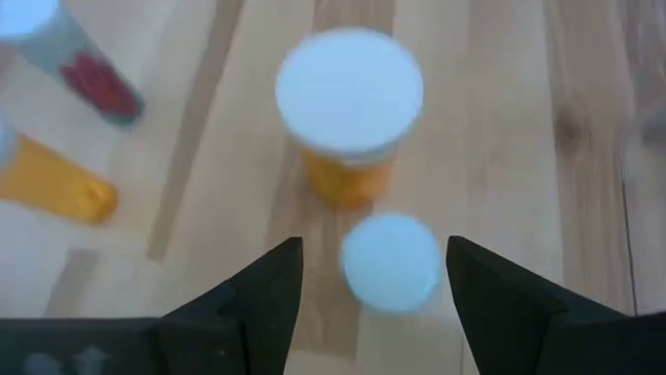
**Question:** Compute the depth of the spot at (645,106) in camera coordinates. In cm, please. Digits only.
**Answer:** 17.7

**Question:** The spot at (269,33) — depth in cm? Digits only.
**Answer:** 19.5

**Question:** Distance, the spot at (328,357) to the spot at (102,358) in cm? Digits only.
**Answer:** 11.4

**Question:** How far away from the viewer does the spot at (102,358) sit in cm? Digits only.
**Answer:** 3.8

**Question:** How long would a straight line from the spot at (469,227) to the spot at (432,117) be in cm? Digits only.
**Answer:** 6.0

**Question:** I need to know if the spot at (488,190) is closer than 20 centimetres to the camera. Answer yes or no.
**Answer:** yes

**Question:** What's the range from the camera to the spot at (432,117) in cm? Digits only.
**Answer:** 17.6

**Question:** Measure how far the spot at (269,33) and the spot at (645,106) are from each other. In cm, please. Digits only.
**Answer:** 20.9

